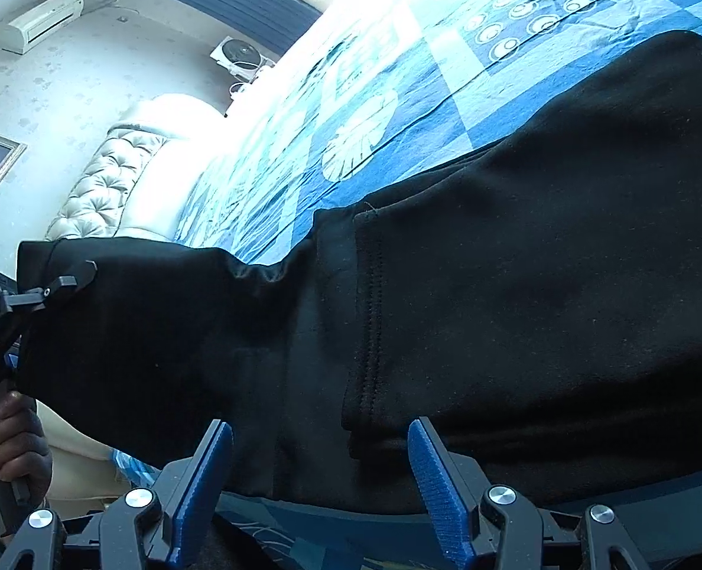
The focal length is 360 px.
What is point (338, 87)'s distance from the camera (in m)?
0.517

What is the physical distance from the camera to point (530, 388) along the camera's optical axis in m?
0.112

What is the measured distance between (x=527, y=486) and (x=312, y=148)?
1.517 feet

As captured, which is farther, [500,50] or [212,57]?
[212,57]

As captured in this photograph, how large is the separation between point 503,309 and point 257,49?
308.3cm

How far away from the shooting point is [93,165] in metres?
1.343

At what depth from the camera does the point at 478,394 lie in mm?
128

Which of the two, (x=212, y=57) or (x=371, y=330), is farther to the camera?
(x=212, y=57)

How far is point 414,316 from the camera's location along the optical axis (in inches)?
6.75

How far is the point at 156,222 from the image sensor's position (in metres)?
1.326

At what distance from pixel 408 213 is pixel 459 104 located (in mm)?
134

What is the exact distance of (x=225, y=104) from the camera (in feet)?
7.088

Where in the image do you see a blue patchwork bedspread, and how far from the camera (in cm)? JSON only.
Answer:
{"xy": [434, 74], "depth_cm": 30.2}

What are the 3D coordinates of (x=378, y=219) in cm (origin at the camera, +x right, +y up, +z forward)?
(1.6, 3.8, 20.8)

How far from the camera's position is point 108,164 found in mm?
1350

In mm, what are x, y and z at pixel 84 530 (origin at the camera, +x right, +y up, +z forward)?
(-61, -54, 52)

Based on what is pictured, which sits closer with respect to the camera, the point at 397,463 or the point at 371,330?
the point at 397,463

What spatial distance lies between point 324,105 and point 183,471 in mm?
558
